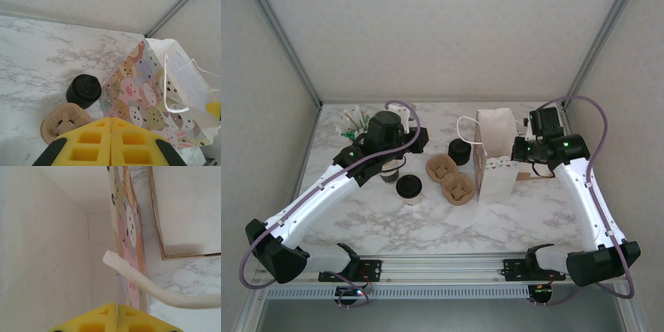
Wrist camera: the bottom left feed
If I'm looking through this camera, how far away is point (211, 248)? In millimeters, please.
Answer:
295 mm
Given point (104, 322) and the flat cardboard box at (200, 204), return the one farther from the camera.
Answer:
the flat cardboard box at (200, 204)
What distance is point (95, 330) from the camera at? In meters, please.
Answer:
0.072 m
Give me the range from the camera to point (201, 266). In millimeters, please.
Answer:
315 mm
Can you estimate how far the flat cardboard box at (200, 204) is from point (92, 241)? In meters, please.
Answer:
0.218 m
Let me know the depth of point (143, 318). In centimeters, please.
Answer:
7.3 cm
